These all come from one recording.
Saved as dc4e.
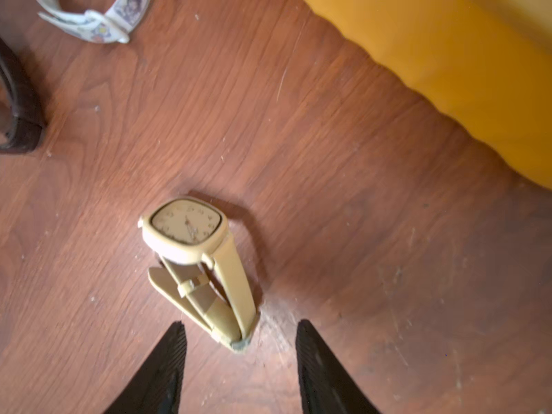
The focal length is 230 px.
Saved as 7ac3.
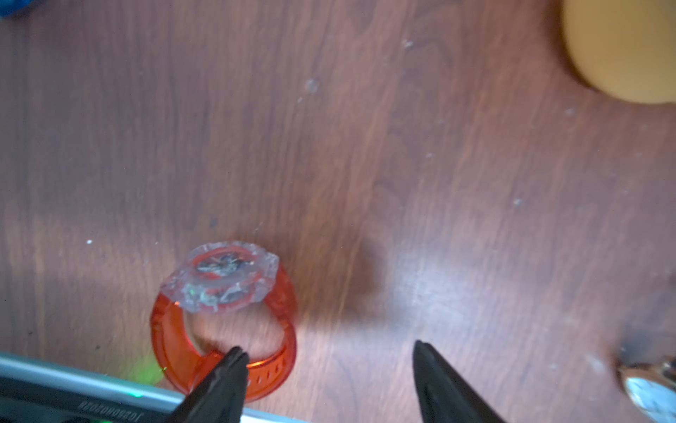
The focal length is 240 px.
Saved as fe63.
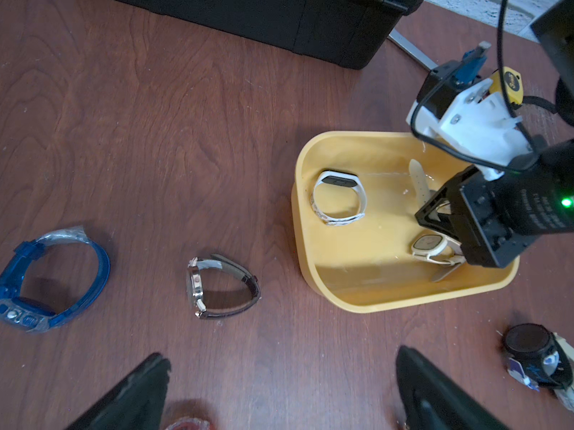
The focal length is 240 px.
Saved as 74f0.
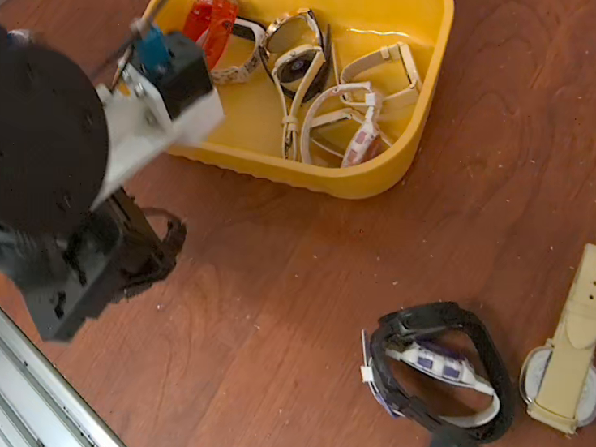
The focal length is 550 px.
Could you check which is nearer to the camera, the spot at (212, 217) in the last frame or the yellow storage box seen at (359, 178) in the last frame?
yellow storage box seen at (359, 178) in the last frame
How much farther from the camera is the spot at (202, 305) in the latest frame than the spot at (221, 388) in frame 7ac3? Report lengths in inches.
13.4
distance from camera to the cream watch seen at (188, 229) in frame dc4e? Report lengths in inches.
3.9
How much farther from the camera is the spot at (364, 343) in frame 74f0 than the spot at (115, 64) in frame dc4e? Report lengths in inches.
9.6
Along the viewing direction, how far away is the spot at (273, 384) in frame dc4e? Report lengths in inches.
5.0
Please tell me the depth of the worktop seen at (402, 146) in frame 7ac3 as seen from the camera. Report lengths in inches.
4.3
